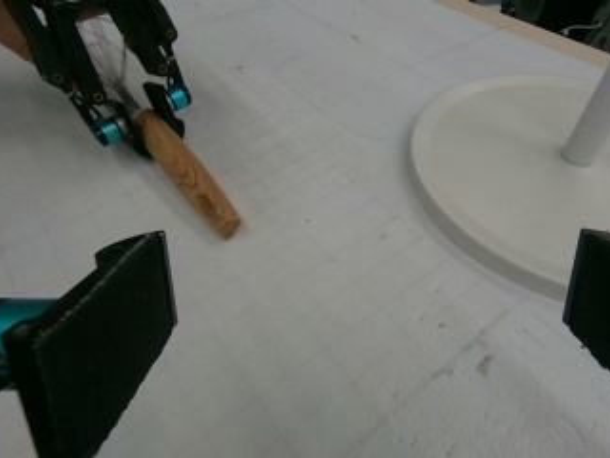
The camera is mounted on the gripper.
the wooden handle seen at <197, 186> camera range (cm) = 23.8
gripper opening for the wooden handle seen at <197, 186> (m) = 0.020
